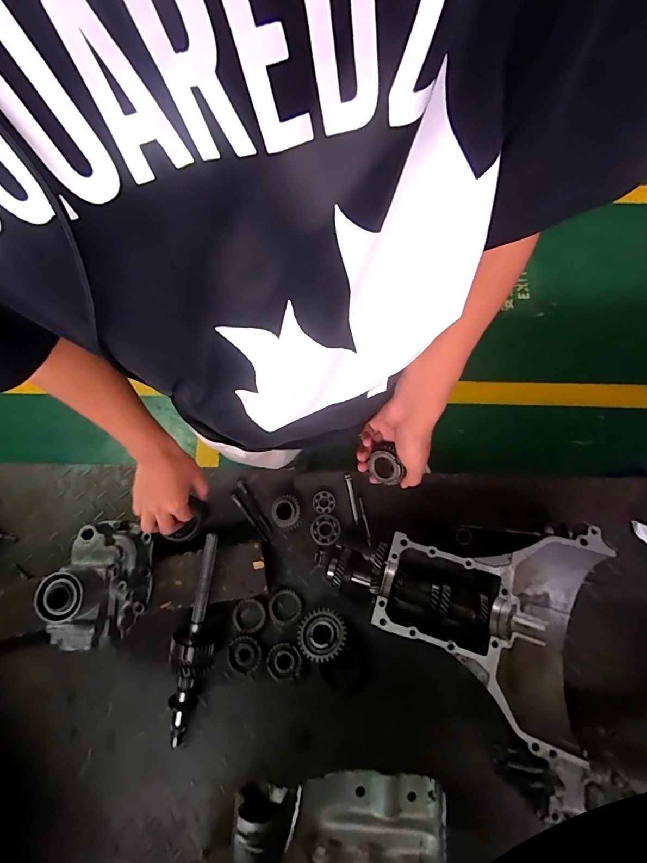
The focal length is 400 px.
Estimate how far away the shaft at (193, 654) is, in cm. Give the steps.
Opposite edges: (215, 533), (173, 749)
Real size ≈ 35.0 cm
Size in pixels = √((215 - 173)² + (749 - 533)²) = 220 px
Depth = focal length × real size / size in pixels = 400 × 35.0 / 220 = 63.6 cm
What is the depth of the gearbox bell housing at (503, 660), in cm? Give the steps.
Opposite edges: (388, 555), (616, 555)
Real size ≈ 34.0 cm
Size in pixels = 616 - 388 = 228 px
Depth = focal length × real size / size in pixels = 400 × 34.0 / 228 = 59.6 cm
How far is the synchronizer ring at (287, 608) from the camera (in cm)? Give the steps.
Opposite edges: (284, 588), (284, 627)
Real size ≈ 6.5 cm
Size in pixels = 627 - 588 = 39 px
Depth = focal length × real size / size in pixels = 400 × 6.5 / 39 = 66.7 cm
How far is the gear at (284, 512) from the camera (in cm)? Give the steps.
Opposite edges: (286, 494), (286, 531)
Real size ≈ 6.4 cm
Size in pixels = 531 - 494 = 37 px
Depth = focal length × real size / size in pixels = 400 × 6.4 / 37 = 69.2 cm
